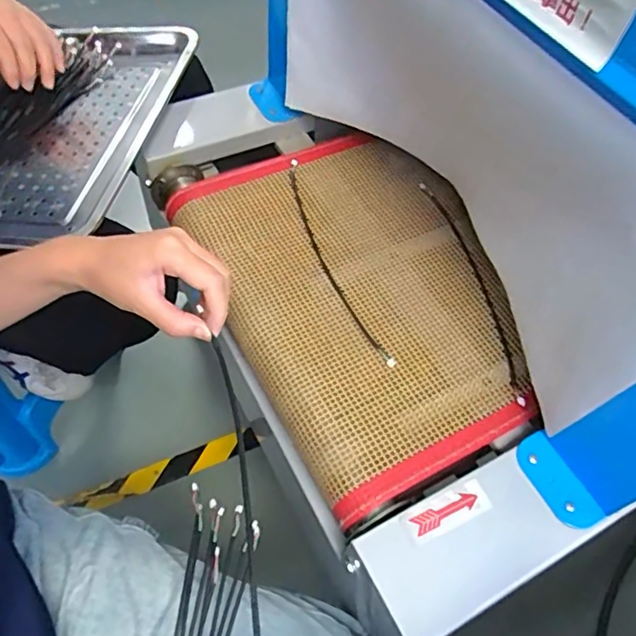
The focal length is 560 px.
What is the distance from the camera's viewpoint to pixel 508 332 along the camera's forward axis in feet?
1.807

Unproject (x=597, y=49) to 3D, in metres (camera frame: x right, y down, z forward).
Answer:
(0.147, -0.142, 0.295)

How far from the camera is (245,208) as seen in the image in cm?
61.1

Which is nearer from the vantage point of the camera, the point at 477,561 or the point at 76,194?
the point at 477,561

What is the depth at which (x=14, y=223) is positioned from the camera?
1.847 ft

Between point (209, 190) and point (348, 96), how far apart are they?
0.590 feet

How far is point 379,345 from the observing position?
1.714ft

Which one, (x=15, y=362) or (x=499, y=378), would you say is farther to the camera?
(x=15, y=362)

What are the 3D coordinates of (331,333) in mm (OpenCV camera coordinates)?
(13, 15, 536)

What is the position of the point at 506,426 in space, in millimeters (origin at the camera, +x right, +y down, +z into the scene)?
(165, 95, 491)

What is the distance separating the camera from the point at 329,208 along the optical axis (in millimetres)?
617

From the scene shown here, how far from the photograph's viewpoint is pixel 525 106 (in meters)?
0.373

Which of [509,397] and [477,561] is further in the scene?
[509,397]

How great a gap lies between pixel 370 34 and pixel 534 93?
0.669ft

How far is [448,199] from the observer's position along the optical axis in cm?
62.0

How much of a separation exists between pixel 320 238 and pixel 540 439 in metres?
0.290

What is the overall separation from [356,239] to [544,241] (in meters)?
0.213

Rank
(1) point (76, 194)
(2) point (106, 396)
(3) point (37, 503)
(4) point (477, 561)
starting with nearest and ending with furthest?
(4) point (477, 561)
(3) point (37, 503)
(1) point (76, 194)
(2) point (106, 396)

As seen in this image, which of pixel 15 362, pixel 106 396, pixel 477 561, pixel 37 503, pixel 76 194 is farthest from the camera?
pixel 106 396

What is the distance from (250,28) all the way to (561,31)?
6.006 ft

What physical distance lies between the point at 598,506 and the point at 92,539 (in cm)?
41.5

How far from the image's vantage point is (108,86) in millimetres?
700

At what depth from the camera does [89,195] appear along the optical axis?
0.585 m
